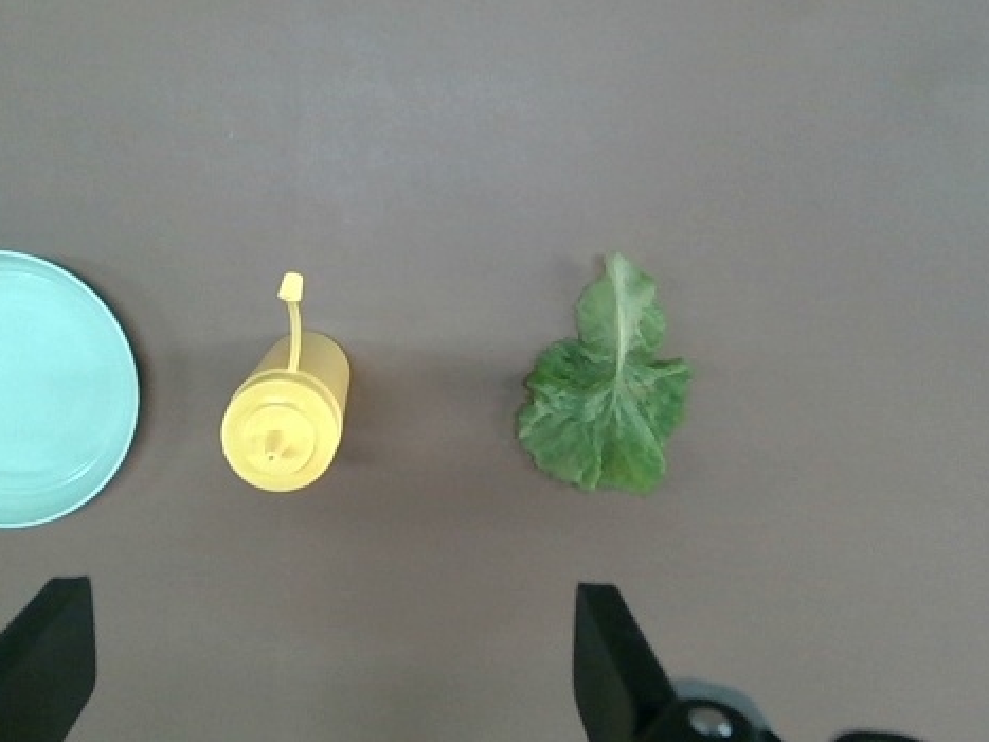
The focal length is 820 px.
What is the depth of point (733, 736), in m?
0.101
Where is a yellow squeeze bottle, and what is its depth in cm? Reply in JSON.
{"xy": [286, 416], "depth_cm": 42.6}
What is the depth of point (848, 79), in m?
0.567
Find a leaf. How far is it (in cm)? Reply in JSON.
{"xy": [600, 412], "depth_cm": 57.9}
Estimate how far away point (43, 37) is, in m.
0.571
